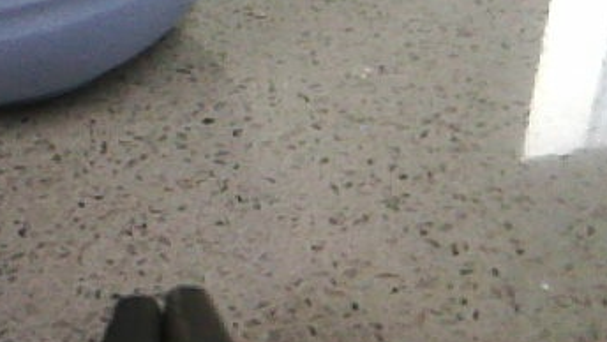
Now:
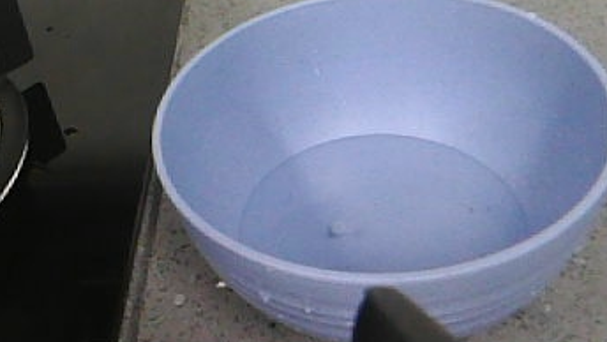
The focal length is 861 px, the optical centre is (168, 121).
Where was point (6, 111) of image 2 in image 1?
out of view
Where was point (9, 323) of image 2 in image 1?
out of view
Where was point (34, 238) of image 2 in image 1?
out of view
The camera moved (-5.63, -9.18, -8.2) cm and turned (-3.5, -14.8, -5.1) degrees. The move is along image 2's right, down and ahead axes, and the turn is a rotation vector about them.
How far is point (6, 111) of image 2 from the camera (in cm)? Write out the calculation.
Match in image 1: out of view, so can't triangulate
Estimated depth ~ 42.7 cm
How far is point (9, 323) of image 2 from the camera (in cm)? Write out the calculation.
Match in image 1: out of view, so can't triangulate
Estimated depth ~ 33.5 cm
